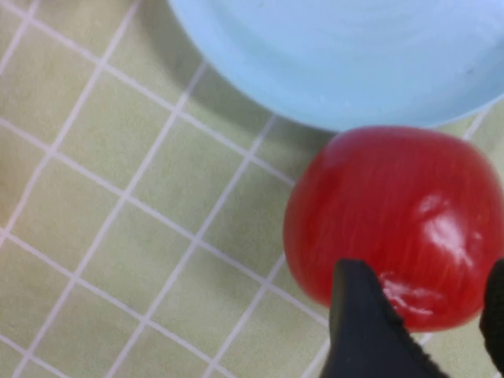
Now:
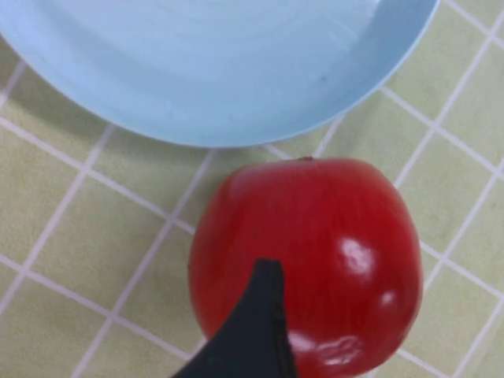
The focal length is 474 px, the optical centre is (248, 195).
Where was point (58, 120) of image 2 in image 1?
[229, 114]
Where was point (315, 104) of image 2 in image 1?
[463, 95]
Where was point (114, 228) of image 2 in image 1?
[270, 208]
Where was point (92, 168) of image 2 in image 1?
[255, 155]
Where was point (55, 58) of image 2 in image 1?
[233, 61]
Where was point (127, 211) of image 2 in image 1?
[282, 193]
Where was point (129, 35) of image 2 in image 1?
[292, 39]
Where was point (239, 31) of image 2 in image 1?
[390, 31]
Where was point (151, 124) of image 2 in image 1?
[310, 115]
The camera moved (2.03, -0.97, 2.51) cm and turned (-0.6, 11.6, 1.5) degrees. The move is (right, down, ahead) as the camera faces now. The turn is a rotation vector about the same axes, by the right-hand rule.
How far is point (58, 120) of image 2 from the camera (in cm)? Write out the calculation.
Match in image 1: (229, 114)
Lens distortion: small
With the camera's turn undone = (229, 114) rotated by (0.6, -11.6, -1.5) degrees = (128, 108)
Shift in x = 128 - 58 = 70 px
Pixels from centre = 128 - 248 = -120 px
Depth = (focal length * move right - pixels from centre * move ahead) / shift = (474 * 2.03 - (-120) * 2.51) / 70 = (962.22 - (-301.2)) / 70 = 1263.42 / 70 = 18.0 cm
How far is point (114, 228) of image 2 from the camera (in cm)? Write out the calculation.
Match in image 1: (270, 208)
Lens distortion: small
With the camera's turn undone = (270, 208) rotated by (0.6, -11.6, -1.5) degrees = (174, 204)
Shift in x = 174 - 114 = 60 px
Pixels from centre = 174 - 248 = -74 px
Depth = (focal length * move right - pixels from centre * move ahead) / shift = (474 * 2.03 - (-74) * 2.51) / 60 = (962.22 - (-185.74)) / 60 = 1147.96 / 60 = 19.1 cm
